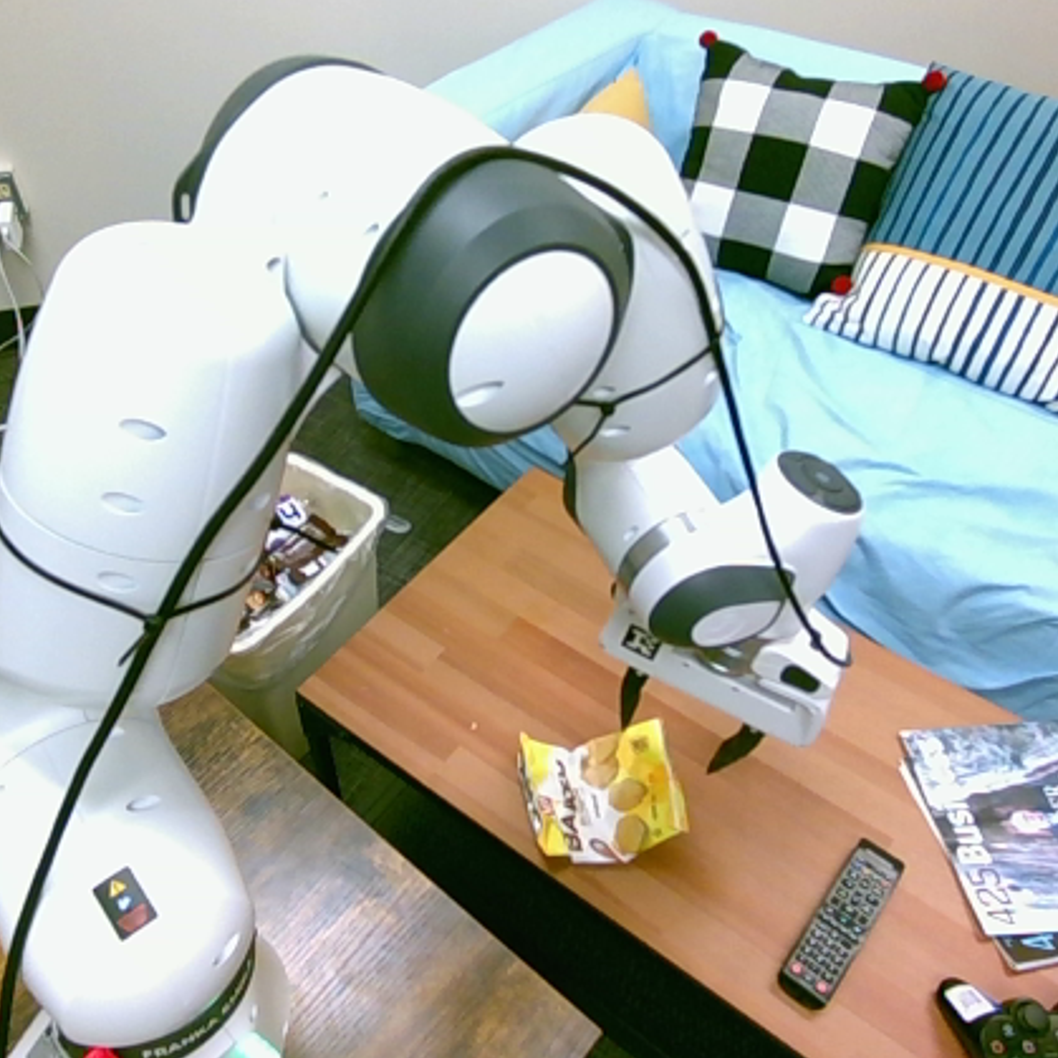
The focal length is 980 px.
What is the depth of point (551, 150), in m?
0.427
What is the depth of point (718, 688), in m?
0.832
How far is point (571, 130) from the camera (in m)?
0.432
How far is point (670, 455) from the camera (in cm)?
73.0
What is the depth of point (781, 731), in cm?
82.5
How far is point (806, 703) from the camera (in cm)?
79.0
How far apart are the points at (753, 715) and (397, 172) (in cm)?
63.0
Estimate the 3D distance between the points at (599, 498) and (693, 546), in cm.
8.7
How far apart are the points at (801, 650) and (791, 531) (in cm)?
14.0
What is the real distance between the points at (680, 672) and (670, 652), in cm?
2.2
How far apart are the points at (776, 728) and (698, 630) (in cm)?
20.8
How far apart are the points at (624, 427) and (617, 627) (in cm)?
38.0
